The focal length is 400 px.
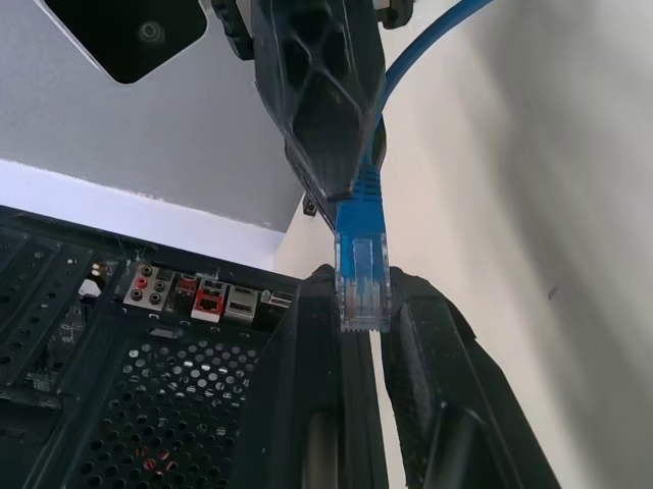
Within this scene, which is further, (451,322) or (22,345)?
(22,345)

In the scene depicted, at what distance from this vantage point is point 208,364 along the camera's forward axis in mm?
258

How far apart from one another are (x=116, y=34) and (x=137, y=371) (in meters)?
0.19

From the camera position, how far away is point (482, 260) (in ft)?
0.66

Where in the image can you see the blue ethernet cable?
[362, 256]

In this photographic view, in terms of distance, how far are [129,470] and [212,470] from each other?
0.140 ft

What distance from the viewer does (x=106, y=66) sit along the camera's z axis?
122 millimetres

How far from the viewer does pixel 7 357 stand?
22.9cm

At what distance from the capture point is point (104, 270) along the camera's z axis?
27.5 centimetres

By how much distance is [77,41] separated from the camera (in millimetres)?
114

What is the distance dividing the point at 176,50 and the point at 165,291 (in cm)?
18.9

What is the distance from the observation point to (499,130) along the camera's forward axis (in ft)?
0.71

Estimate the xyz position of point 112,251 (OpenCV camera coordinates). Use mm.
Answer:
(-154, 4, 286)

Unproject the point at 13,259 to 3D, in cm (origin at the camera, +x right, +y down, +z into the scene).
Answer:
(-20.6, 0.9, 26.0)

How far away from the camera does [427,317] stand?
7.3 centimetres

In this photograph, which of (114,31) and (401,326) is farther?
(114,31)

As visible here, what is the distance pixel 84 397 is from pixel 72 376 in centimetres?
1.5

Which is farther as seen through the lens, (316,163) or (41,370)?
(41,370)
